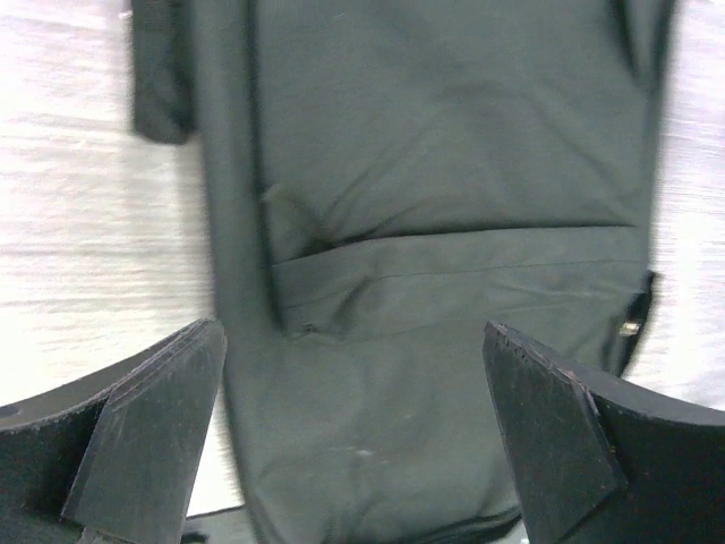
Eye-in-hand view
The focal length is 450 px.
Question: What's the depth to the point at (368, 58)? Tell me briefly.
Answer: I'd say 7.8 inches.

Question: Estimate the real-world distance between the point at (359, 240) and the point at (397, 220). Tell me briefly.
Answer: Best guess: 0.9 inches.

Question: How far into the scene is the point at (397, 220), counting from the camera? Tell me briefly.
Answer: 8.7 inches from the camera.

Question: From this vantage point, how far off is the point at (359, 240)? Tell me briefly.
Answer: Roughly 8.5 inches from the viewpoint.

